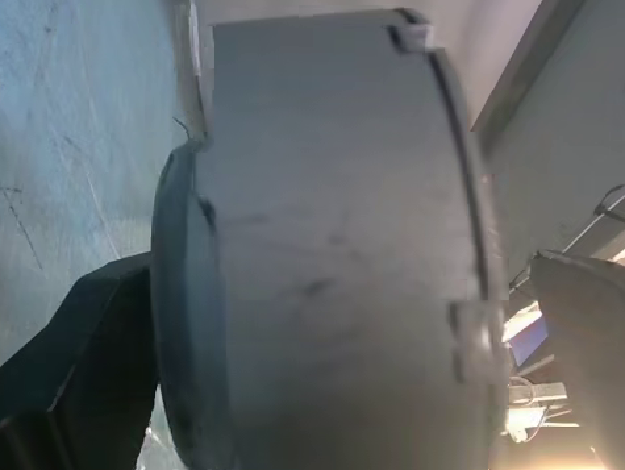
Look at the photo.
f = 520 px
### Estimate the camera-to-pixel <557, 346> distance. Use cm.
Approx. 9.6cm.

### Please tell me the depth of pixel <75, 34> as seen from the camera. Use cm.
Approx. 19.5cm.

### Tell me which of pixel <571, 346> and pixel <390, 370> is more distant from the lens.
Pixel <571, 346>.

